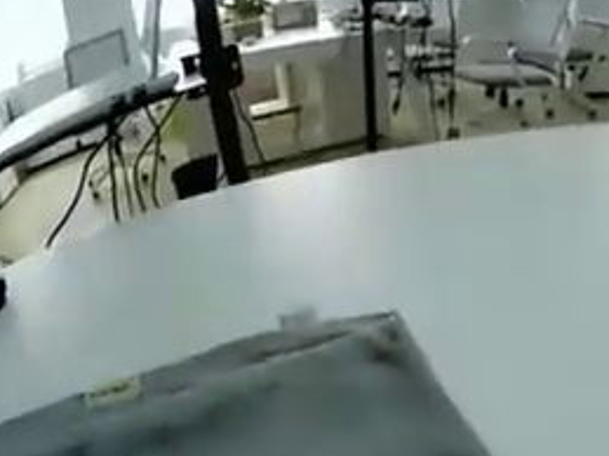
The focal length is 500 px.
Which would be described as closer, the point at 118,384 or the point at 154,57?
the point at 118,384

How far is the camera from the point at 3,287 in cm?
41.7

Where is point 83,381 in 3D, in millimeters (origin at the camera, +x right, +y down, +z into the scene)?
(-146, 87, 287)

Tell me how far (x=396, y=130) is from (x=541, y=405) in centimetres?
296.0

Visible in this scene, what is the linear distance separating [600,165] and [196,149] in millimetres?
2508

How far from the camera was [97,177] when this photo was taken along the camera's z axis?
3.408 meters

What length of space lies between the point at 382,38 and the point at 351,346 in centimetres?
189.2

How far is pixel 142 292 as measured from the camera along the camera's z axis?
0.367 m

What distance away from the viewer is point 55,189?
148.62 inches

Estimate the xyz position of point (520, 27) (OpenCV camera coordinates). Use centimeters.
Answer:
(127.3, -136.3, 282.2)

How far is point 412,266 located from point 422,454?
0.153m

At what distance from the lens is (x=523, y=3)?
285.5cm

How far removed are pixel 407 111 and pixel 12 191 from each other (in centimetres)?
363.7

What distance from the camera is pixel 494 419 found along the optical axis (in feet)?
0.663

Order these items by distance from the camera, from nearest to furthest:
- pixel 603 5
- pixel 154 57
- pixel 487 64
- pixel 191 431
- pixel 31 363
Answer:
pixel 191 431 → pixel 31 363 → pixel 154 57 → pixel 487 64 → pixel 603 5

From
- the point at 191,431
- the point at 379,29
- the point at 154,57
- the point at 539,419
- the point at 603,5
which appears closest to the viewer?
the point at 539,419

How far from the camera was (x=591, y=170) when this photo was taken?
438 mm

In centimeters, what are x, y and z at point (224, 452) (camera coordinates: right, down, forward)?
(-4.1, 10.2, 21.7)

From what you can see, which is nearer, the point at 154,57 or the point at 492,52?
the point at 154,57

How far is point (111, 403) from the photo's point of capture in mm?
264

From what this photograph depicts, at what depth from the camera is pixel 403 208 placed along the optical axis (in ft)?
1.341

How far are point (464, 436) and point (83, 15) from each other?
15.480 ft

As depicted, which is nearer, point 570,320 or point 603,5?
point 570,320
